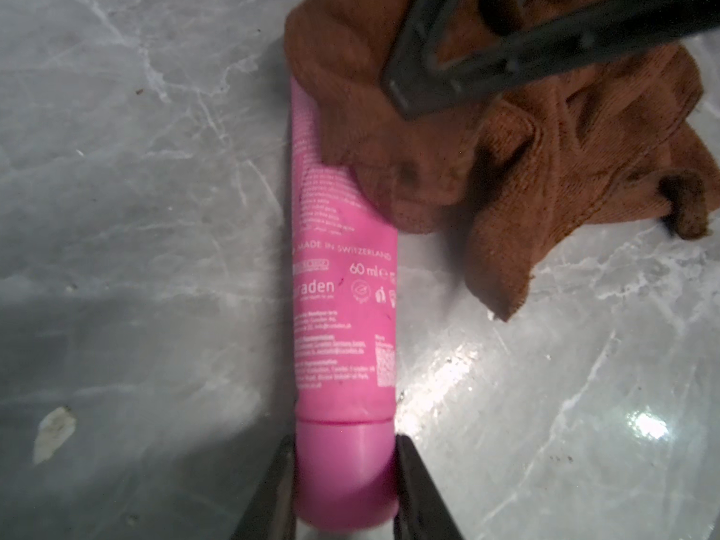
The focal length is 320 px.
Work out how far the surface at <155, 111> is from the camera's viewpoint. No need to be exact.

From where the picture was taken, the surface at <155, 111> is about 112 mm away.

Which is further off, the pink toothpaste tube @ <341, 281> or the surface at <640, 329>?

For the pink toothpaste tube @ <341, 281> versus the surface at <640, 329>, the deeper object is the surface at <640, 329>.

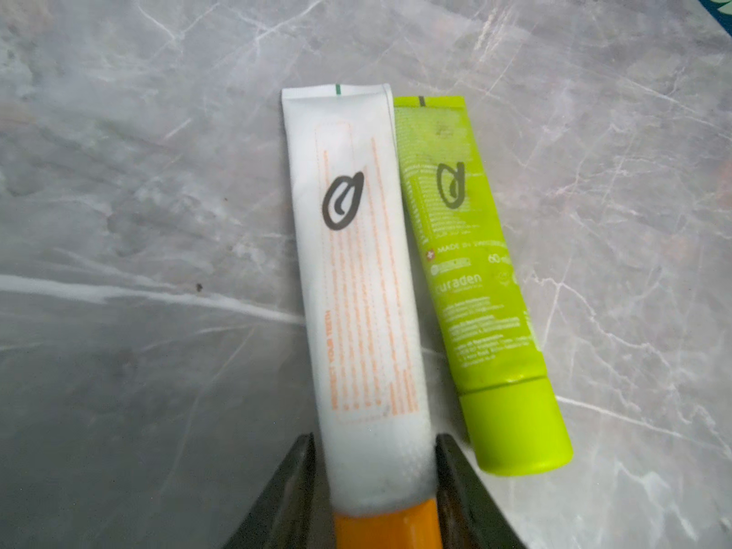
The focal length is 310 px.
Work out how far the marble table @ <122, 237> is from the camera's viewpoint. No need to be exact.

From where the picture was taken, the marble table @ <122, 237> is about 108 mm away.

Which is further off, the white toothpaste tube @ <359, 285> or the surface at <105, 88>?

For the white toothpaste tube @ <359, 285> versus the surface at <105, 88>, the deeper object is the surface at <105, 88>.

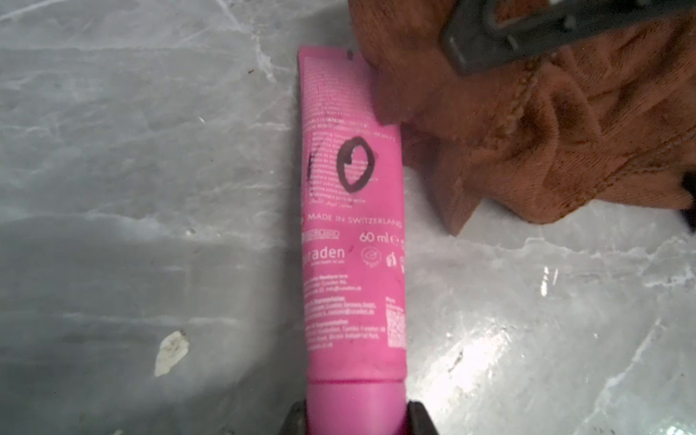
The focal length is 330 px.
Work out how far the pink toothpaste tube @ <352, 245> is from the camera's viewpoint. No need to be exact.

From where the picture was taken, the pink toothpaste tube @ <352, 245> is about 100 mm away.

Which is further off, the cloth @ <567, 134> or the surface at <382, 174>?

For the cloth @ <567, 134> versus the surface at <382, 174>, the deeper object is the cloth @ <567, 134>.

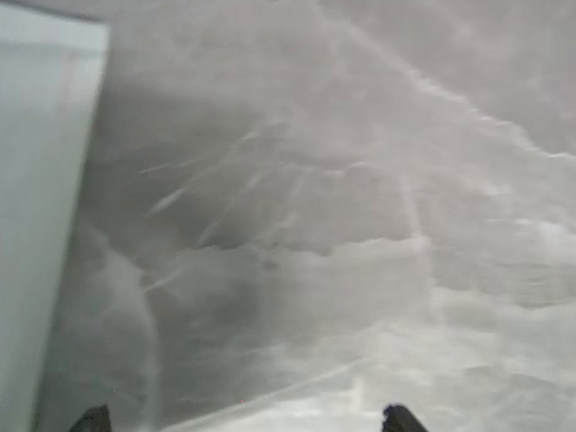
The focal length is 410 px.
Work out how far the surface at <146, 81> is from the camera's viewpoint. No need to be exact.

From where the picture was taken, the surface at <146, 81> is about 121 mm away.

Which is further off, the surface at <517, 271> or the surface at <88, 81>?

For the surface at <517, 271> versus the surface at <88, 81>, the deeper object is the surface at <517, 271>.

